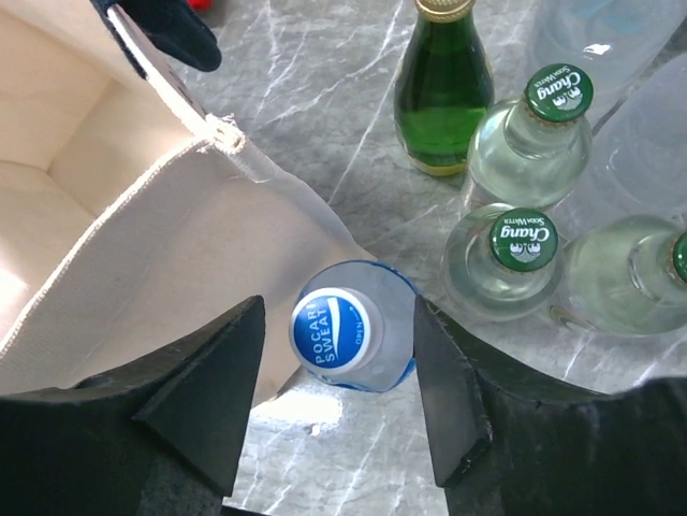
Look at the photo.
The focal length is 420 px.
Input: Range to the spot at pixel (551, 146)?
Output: 20.0 cm
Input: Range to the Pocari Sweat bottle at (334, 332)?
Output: 14.2 cm
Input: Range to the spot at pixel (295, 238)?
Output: 19.8 cm
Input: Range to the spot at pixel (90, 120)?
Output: 42.7 cm
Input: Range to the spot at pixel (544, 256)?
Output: 16.9 cm
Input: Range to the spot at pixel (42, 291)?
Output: 10.4 cm
